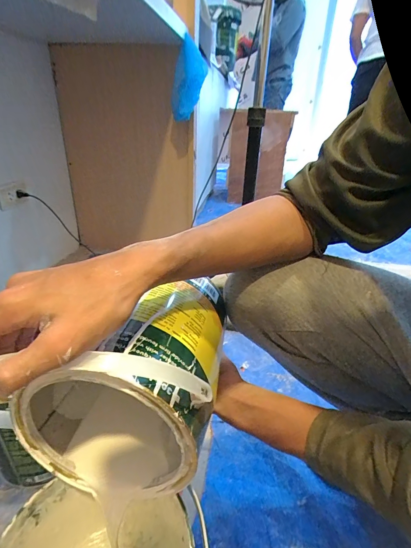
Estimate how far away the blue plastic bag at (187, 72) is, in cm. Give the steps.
Edge pixels: (197, 47), (177, 121)
Physical size ≈ 25.6 cm
Size in pixels = √((197 - 177)² + (121 - 47)²) = 77 px
Focal length ≈ 300 px
Distance from the camera = focal length × physical size / size in pixels = 300 × 25.6 / 77 = 99.7 cm
